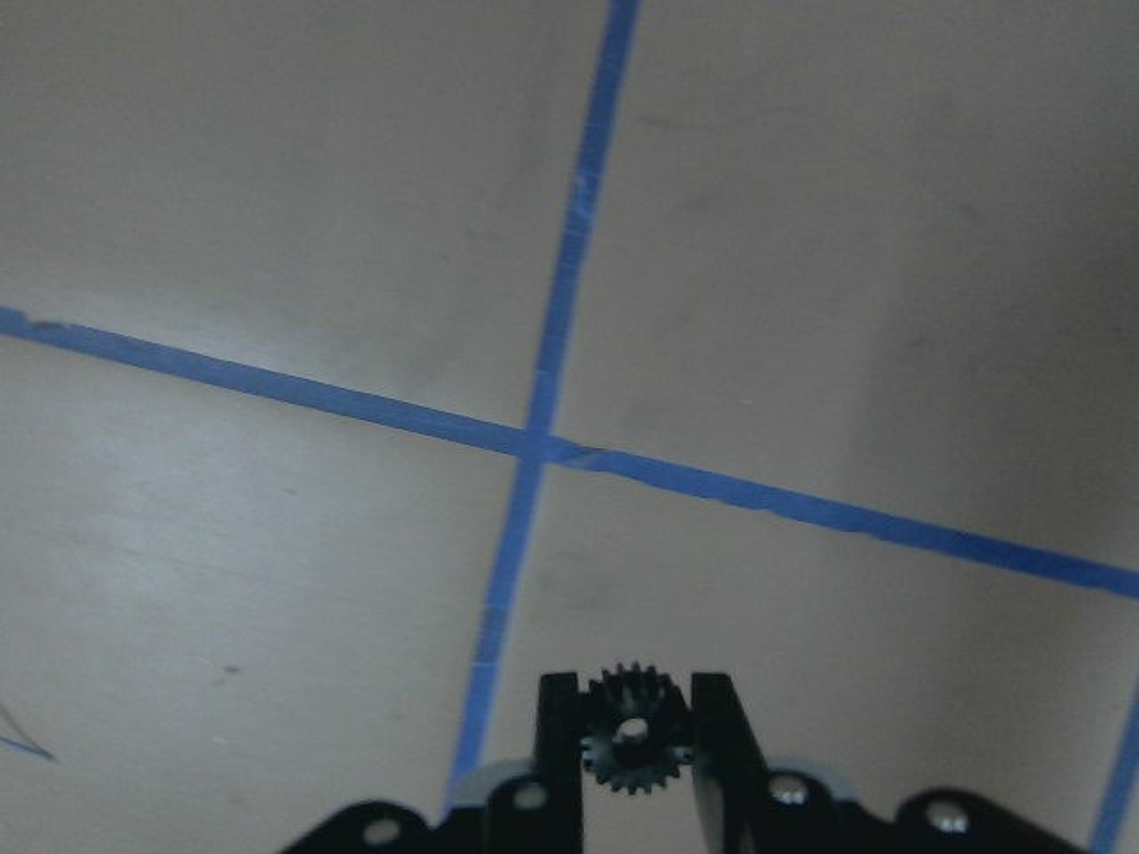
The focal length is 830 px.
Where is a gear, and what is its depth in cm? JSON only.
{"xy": [638, 739], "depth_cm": 15.3}
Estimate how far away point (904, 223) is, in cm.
28.6
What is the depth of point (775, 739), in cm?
30.9
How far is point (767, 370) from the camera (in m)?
0.294
